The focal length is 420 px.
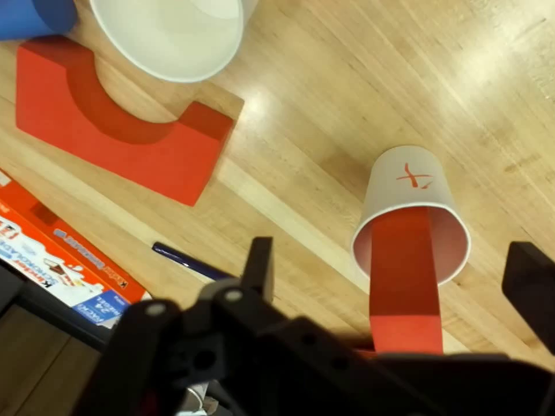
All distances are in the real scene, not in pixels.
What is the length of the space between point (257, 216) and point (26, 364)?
237.1 cm

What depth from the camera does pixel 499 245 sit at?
14.27 inches

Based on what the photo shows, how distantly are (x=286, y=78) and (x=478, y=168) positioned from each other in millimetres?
164

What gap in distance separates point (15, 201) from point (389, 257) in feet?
1.232

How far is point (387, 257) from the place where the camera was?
0.794 feet

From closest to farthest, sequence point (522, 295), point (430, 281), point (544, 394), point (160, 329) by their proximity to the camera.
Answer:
point (544, 394), point (160, 329), point (522, 295), point (430, 281)

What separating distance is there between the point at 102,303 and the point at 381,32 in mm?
416

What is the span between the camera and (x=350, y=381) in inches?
3.02

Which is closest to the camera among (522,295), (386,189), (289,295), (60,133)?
(522,295)

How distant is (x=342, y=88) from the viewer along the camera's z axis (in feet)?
1.006

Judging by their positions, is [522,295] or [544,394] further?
[522,295]

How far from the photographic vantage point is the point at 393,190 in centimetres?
27.2

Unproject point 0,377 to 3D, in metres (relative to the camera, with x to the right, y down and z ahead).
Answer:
(-1.324, 0.818, 2.166)

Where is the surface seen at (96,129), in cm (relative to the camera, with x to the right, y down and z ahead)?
(-13.6, -5.9, 33.3)

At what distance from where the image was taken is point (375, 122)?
317 mm

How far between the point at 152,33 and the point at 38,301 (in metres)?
2.507

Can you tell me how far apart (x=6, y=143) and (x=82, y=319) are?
7.282 ft

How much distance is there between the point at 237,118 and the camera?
34.3 centimetres

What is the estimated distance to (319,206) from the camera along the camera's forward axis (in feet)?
1.243

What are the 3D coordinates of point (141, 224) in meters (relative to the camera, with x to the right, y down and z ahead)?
(-0.137, 0.017, 0.446)

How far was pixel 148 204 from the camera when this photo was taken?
425 millimetres

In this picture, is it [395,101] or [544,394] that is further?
[395,101]

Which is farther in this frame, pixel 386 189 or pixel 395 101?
pixel 395 101
